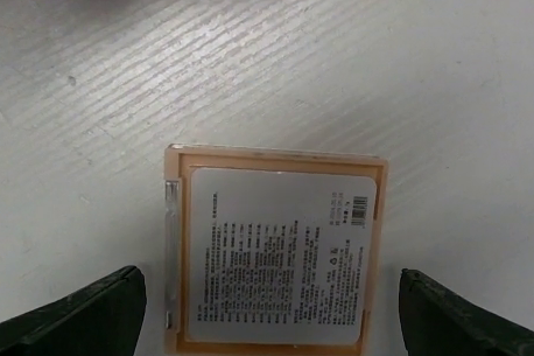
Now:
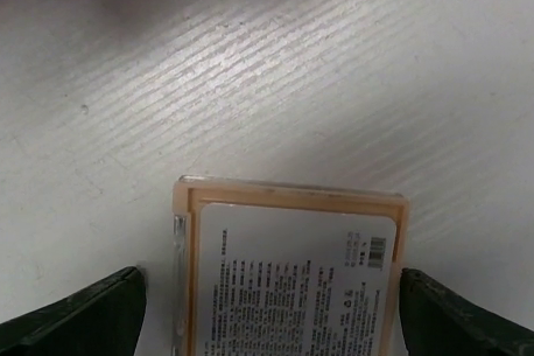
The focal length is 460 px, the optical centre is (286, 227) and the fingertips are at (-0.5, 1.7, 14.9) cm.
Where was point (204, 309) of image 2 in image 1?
[197, 272]
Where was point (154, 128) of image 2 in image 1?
[142, 99]
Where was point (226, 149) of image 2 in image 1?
[213, 118]
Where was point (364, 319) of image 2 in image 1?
[349, 275]
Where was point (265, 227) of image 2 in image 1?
[254, 189]
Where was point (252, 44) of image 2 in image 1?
[235, 16]
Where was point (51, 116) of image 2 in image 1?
[38, 87]
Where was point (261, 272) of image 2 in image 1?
[250, 234]
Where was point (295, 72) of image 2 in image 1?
[277, 43]
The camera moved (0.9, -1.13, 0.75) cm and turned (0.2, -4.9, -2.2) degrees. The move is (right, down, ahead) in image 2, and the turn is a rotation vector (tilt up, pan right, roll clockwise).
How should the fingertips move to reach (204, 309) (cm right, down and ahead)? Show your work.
Same point in image 1: (197, 272)
Lens distortion: small
With the camera's turn undone = (197, 272) rotated by (-0.2, 4.9, 2.2) degrees = (236, 270)
Disparity in y = 270 − 309 = -39 px
Pixels from centre = 270 − 227 = 43 px
Depth = (focal length × move down − pixels from centre × move ahead) ÷ disparity = (460 × (-1.13) − 43 × 0.75) ÷ (-39) = (-519.8 − 32.25) ÷ (-39) = -552.05 ÷ (-39) = 14.2 cm
Right of the camera = (x − centre x) × depth ÷ focal length = (204 − 286) × 14.2 ÷ 460 = -2.5 cm
Down from the camera = (y − centre y) × depth ÷ focal length = (309 − 227) × 14.2 ÷ 460 = 2.5 cm
From the fingertips = (right, down, depth) − fingertips = (-2.5, 2.5, 14.2) − (-0.5, 1.7, 14.9) = (-2.0, 0.8, -0.7) cm
Between the fingers? yes
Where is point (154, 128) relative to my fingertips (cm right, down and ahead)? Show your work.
Same point in image 1: (142, 99)
Lens distortion: small
With the camera's turn undone = (142, 99) rotated by (-0.2, 4.9, 2.2) degrees = (189, 99)
Disparity in x = 189 − 154 = 35 px
Pixels from centre = 189 − 286 = -97 px
Depth = (focal length × move right − pixels from centre × move ahead) ÷ disparity = (460 × 0.9 − (-97) × 0.75) ÷ 35 = (414 − (-72.75)) ÷ 35 = 486.75 ÷ 35 = 13.9 cm
Right of the camera = (x − centre x) × depth ÷ focal length = (154 − 286) × 13.9 ÷ 460 = -4.0 cm
Down from the camera = (y − centre y) × depth ÷ focal length = (128 − 227) × 13.9 ÷ 460 = -3.0 cm
From the fingertips = (right, down, depth) − fingertips = (-4.0, -3.0, 13.9) − (-0.5, 1.7, 14.9) = (-3.5, -4.7, -1.0) cm
Between the fingers? no
